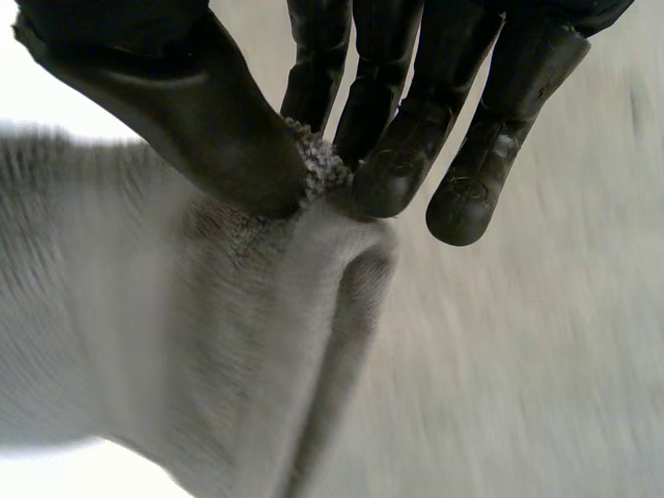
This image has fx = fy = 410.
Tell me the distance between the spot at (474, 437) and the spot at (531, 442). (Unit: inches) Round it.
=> 2
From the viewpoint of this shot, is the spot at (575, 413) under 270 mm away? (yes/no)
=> No.
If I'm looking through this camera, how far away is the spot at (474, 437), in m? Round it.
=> 0.41
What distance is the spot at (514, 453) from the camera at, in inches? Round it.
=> 16
